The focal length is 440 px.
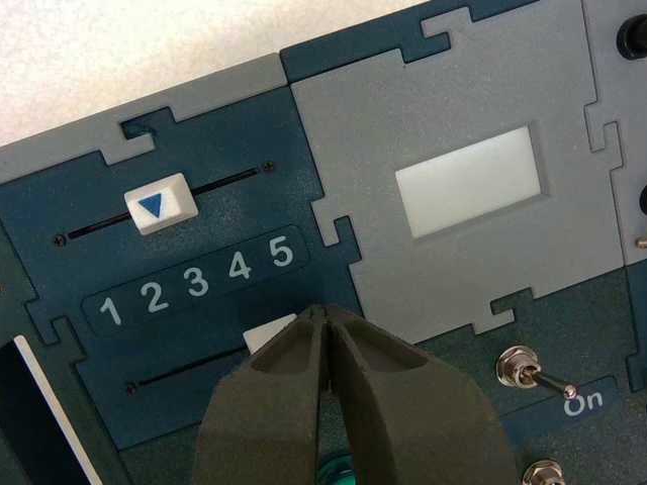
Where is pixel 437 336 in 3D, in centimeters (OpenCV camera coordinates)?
(4.1, 3.5, 16.3)

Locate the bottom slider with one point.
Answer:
(270, 334)

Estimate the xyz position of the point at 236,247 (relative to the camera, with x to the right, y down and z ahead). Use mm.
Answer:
(-29, 2, 143)

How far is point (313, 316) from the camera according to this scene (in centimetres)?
12.4

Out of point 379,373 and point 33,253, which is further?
point 33,253

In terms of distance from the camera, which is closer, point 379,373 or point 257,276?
point 379,373

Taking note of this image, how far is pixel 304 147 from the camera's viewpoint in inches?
5.55

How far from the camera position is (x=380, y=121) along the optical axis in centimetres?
14.4

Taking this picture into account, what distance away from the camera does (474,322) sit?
0.16 m

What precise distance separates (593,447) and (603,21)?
0.16 m

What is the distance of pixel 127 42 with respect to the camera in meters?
0.20

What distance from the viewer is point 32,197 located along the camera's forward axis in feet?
0.43

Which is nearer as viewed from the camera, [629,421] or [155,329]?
[155,329]

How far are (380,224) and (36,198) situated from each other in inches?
4.34

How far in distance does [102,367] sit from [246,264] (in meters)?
0.06

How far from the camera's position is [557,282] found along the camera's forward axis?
0.17 m

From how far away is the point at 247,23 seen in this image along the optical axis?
0.691ft

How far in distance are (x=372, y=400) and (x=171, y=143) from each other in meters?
0.10
